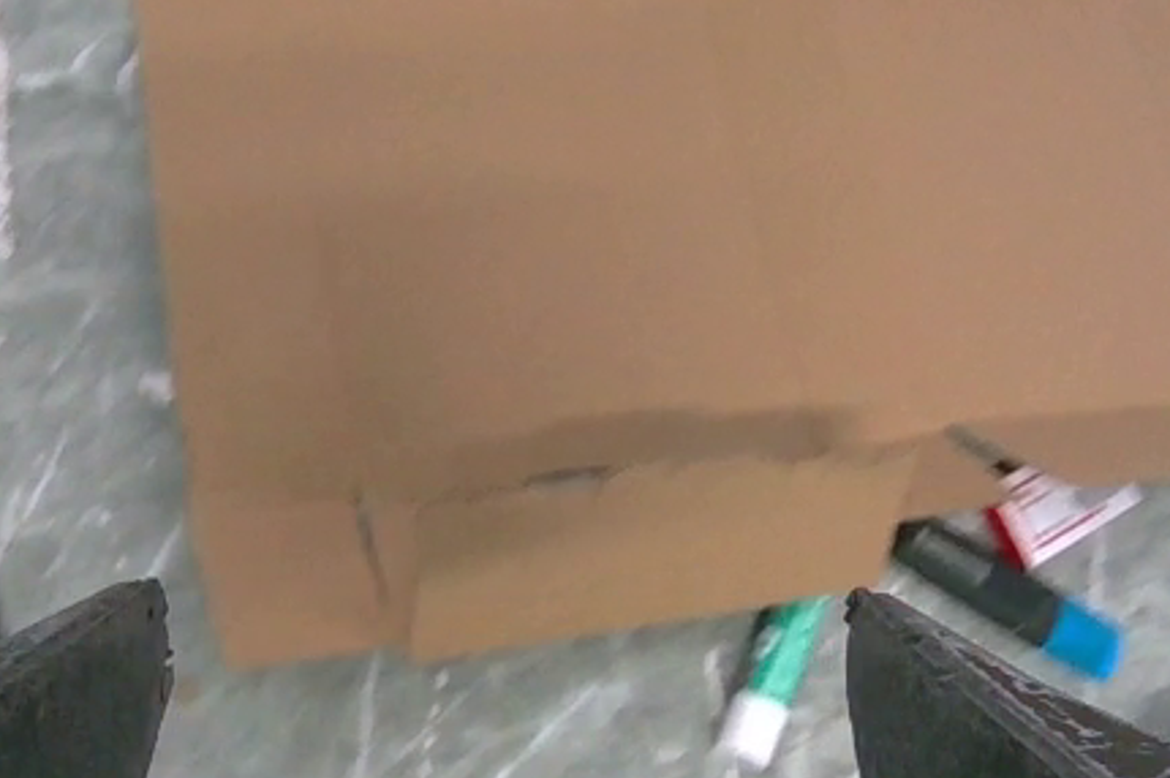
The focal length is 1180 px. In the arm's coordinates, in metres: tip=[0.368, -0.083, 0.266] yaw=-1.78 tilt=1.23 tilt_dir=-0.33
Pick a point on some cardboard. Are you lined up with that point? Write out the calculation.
Cardboard: at (716, 180)
Where the gripper would land if it went straight down: (274, 759)
Gap right in the image ≈ 0.158 m
Gap up in the image ≈ 0.239 m
Image right, in the arm's axes = (cos(yaw), sin(yaw)) = (cos(-1.78), sin(-1.78)) = (-0.208, -0.978)
Image up, in the arm's axes = (-sin(yaw), cos(yaw)) = (0.978, -0.208)
Move = gap right * image right + gap up * image up = 0.158 * (-0.208, -0.978) + 0.239 * (0.978, -0.208) = (0.201, -0.204) m
Goal = tip + move = (0.368, -0.083) + (0.201, -0.204) = (0.569, -0.287) m
Distance to move = sqrt(0.201^2 + (-0.204)^2) = 0.286 m
Lined up (within 0.02 m)? 0.286 >= 0.02, so no
